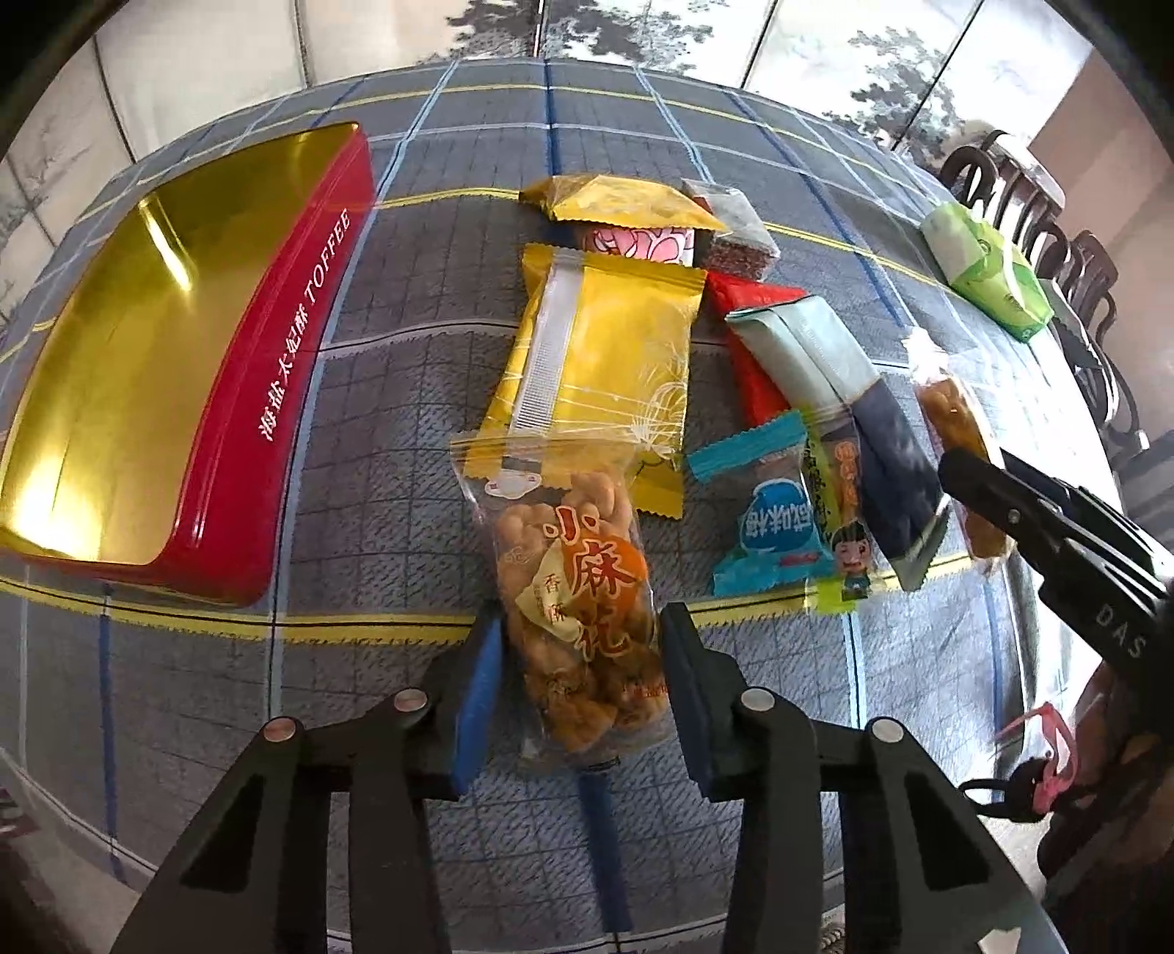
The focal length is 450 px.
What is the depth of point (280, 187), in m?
0.17
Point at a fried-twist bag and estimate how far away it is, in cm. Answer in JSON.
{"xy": [556, 514], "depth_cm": 12.1}
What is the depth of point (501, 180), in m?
0.21
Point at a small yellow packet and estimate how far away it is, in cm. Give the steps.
Pixel: (601, 346)
Edges: (506, 364), (686, 393)
Span in pixels = √((686 - 506)² + (393 - 364)²) = 182 px
Real span ≈ 6.2 cm
Depth = focal length × real span / span in pixels = 450 × 6.2 / 182 = 15.3 cm
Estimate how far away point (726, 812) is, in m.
0.11
